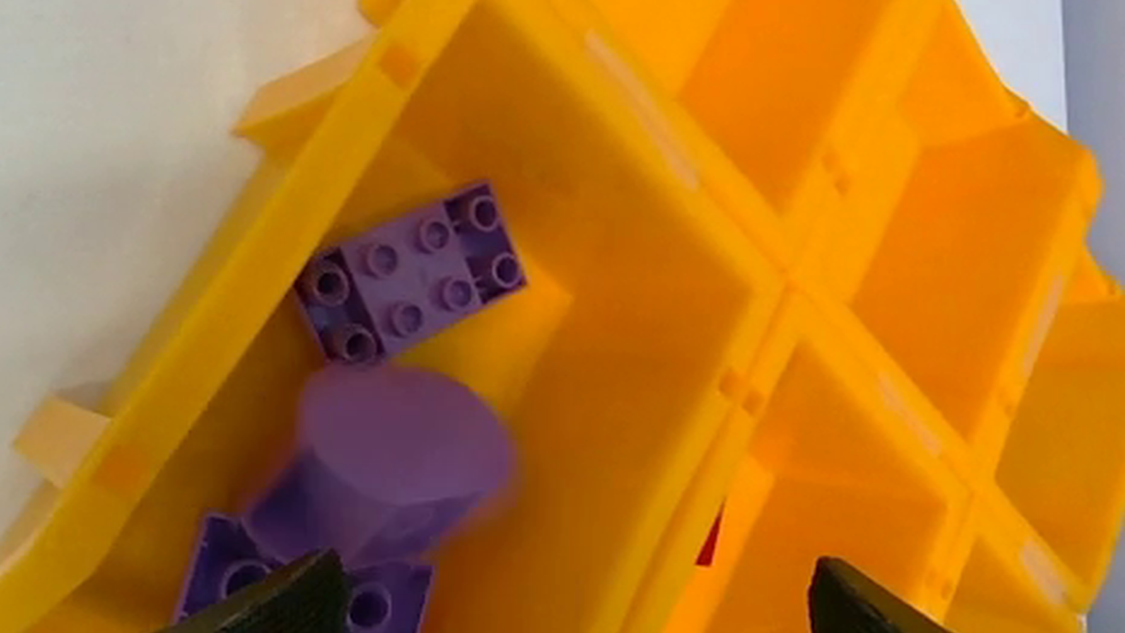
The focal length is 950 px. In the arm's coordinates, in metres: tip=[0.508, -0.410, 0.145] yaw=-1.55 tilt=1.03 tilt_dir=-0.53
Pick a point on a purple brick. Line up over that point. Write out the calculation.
Purple brick: at (385, 291)
Where the gripper would land: (346, 514)
Gap right in the picture ≈ 0.019 m
Gap up in the picture ≈ 0.053 m
Picture right, in the arm's axes = (cos(yaw), sin(yaw)) = (cos(-1.55), sin(-1.55)) = (0.021, -1.000)
Picture up, in the arm's axes = (-sin(yaw), cos(yaw)) = (1.000, 0.021)
Move = gap right × picture right + gap up × picture up = 0.019 × (0.021, -1.000) + 0.053 × (1.000, 0.021) = (0.053, -0.018) m
Target = tip + move = (0.508, -0.410) + (0.053, -0.018) = (0.561, -0.428) m
Length of the move = √(0.053² + (-0.018)²) = 0.056 m
Lined up before the move (within 0.02 m)? 0.056 ≥ 0.02, so no
